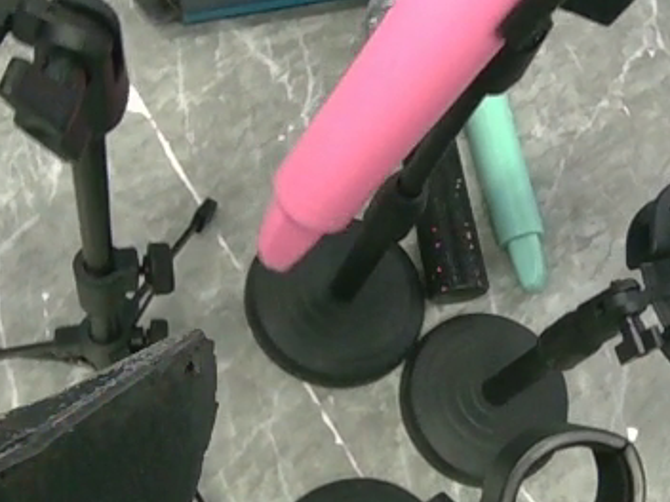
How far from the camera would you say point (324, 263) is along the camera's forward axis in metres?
0.510

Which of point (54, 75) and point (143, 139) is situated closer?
point (54, 75)

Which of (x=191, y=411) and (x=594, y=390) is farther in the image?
(x=594, y=390)

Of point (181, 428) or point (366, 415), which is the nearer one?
point (181, 428)

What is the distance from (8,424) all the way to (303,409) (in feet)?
1.289

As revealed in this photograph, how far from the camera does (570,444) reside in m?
0.247

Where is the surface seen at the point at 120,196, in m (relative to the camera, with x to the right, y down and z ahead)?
(-0.124, -0.032, 0.522)

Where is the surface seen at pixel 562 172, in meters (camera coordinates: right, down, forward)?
(0.171, -0.059, 0.599)

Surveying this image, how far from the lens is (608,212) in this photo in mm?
594

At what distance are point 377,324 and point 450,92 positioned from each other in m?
0.271

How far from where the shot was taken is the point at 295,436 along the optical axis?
485mm

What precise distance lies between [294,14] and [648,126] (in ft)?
0.952

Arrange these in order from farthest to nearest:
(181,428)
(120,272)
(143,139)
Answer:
(143,139) → (120,272) → (181,428)

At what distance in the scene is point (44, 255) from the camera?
0.498 meters

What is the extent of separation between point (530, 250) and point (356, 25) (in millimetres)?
213

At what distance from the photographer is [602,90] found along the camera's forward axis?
63.9cm

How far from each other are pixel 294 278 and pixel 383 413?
9.7 cm

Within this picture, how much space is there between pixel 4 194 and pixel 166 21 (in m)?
0.158

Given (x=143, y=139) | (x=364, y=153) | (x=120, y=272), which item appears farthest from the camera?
(x=143, y=139)

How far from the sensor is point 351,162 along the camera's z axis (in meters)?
0.275

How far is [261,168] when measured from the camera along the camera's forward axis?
0.549m

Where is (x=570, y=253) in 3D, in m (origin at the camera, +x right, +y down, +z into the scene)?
(0.169, 0.002, 0.571)

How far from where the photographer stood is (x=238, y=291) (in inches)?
20.18
